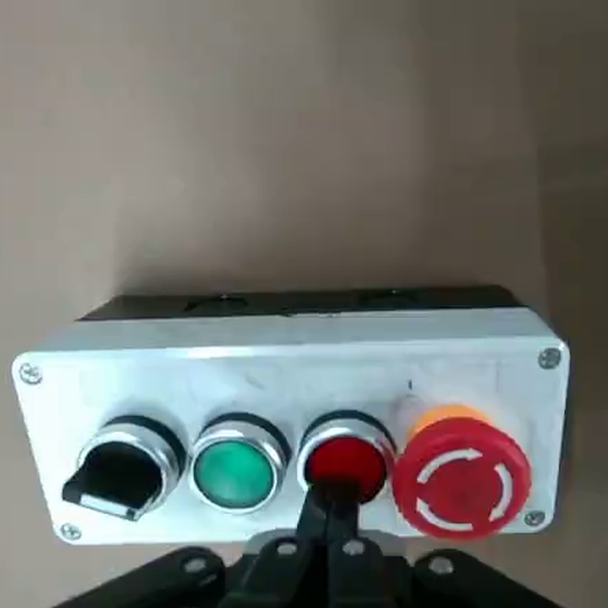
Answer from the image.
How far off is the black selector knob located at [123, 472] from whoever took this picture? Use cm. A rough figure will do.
About 15 centimetres.
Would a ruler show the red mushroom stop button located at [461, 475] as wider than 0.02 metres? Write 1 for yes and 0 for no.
1
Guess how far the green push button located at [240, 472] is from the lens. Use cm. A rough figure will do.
About 16 centimetres.
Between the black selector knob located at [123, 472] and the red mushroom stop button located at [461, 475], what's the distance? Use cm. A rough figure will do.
About 10 centimetres.
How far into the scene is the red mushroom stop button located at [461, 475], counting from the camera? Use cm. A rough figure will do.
About 15 centimetres.
